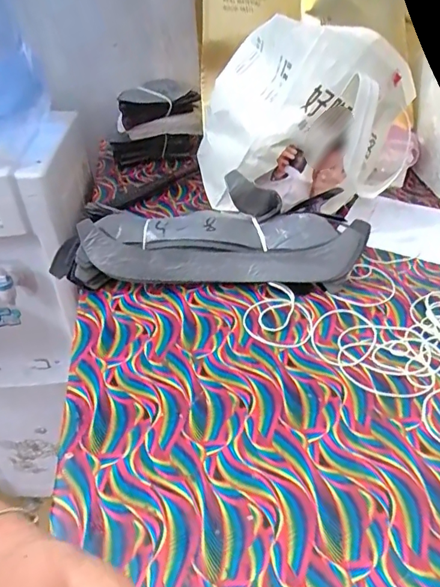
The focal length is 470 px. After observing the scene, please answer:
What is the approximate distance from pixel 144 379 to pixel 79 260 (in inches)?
6.43

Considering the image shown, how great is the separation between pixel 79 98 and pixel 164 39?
0.204 meters

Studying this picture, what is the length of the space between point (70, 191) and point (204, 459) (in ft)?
1.558

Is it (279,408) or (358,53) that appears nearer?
(279,408)

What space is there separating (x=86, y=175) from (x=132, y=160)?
9.1 centimetres

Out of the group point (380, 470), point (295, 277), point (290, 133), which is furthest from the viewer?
point (290, 133)

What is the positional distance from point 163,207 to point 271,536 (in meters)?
0.490

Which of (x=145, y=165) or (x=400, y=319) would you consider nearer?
(x=400, y=319)

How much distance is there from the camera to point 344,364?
436 mm

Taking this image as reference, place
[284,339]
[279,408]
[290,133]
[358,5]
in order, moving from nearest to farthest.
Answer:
[279,408] < [284,339] < [290,133] < [358,5]

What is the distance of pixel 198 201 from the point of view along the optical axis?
70.4cm

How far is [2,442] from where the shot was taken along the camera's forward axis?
35.18 inches

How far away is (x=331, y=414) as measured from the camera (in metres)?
0.393

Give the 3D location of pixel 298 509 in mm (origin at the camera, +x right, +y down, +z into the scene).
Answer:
(56, 153, 331)

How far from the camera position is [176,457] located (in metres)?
0.363

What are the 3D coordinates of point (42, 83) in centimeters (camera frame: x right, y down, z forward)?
(-26.0, -30.7, 68.2)

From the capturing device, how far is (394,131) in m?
0.729

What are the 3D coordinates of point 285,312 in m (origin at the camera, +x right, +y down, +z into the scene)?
(0.069, 0.020, 0.490)

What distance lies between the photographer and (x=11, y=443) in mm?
894

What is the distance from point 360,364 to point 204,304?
0.175 meters

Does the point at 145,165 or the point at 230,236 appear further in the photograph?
the point at 145,165

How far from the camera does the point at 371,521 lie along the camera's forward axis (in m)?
0.322

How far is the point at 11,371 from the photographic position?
2.683 feet
